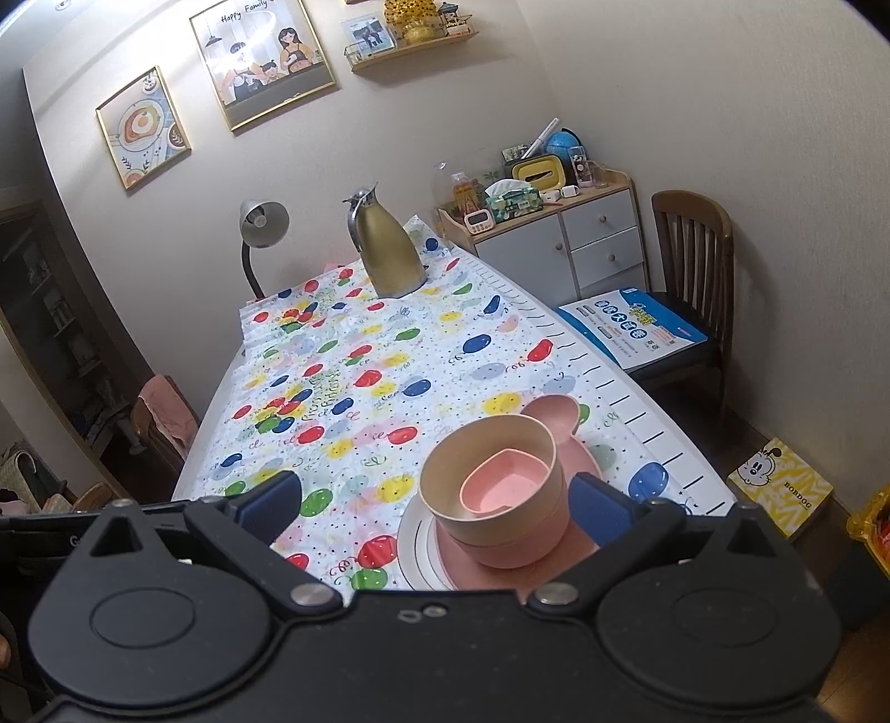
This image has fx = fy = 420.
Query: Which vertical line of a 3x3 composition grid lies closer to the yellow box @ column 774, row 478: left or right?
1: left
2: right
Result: 2
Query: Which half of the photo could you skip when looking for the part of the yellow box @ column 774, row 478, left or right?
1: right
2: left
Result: 2
